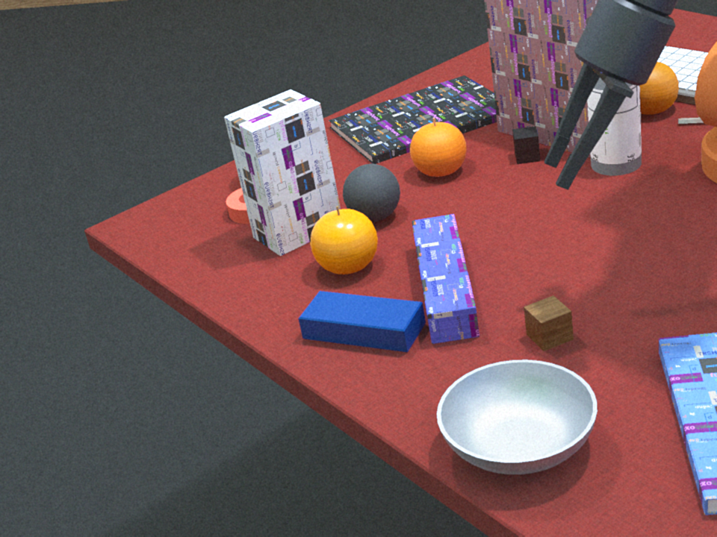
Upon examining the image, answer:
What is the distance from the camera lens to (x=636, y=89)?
124.5cm

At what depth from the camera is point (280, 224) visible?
1.240m

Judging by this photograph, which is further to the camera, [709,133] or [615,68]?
[709,133]

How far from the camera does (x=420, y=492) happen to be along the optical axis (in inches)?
73.58

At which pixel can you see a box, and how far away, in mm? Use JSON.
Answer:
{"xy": [283, 168], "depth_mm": 1215}

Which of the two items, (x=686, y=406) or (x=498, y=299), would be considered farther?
(x=498, y=299)

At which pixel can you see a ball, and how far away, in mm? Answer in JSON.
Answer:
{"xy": [372, 192], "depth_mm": 1246}

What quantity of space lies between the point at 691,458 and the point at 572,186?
0.480 m

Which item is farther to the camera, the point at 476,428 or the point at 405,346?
the point at 405,346

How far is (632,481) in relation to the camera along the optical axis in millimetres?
871

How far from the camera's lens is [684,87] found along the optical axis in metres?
1.421

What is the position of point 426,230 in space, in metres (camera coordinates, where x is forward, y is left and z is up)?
(1.183, -0.072, 0.041)

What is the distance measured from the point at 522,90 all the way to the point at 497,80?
4.0 centimetres

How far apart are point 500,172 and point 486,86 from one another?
26.7cm

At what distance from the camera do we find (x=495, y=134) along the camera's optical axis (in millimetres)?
1432

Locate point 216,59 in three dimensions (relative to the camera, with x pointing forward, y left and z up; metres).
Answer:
(3.823, 0.485, 0.718)

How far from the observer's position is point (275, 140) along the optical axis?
1196 mm

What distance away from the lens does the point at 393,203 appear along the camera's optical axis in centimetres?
126.2

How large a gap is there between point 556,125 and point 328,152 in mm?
299
